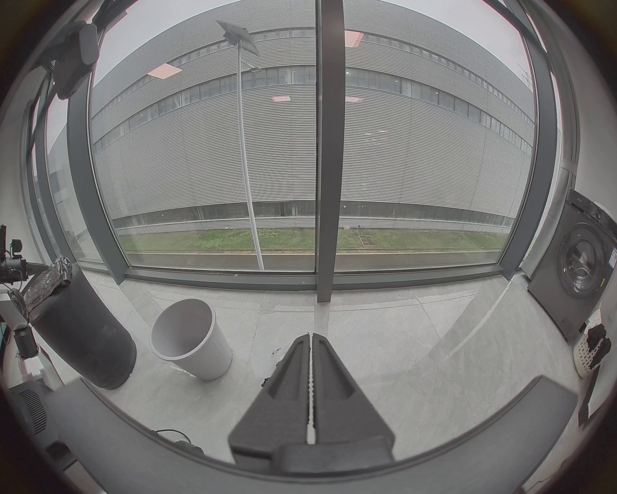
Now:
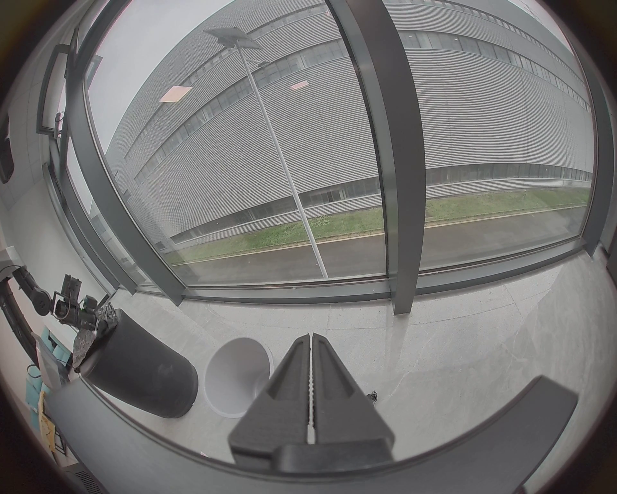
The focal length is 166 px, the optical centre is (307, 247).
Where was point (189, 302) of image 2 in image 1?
[131, 281]
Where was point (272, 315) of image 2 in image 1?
[213, 297]
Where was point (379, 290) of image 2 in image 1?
[307, 283]
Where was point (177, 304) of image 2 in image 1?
[119, 282]
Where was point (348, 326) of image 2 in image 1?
[278, 308]
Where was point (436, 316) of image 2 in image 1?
[351, 306]
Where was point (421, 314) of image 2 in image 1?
[339, 303]
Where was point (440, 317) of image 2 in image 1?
[354, 308]
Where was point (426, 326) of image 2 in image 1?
[342, 313]
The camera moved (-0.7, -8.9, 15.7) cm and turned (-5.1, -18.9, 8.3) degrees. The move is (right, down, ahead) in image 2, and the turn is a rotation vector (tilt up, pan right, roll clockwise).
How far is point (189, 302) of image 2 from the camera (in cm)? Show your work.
In image 1: (131, 281)
Lens distortion: too large to triangulate
Depth by eye ≈ 101.9 cm
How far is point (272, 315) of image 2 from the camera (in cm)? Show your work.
In image 1: (213, 297)
Lens distortion: too large to triangulate
Depth by eye ≈ 74.2 cm
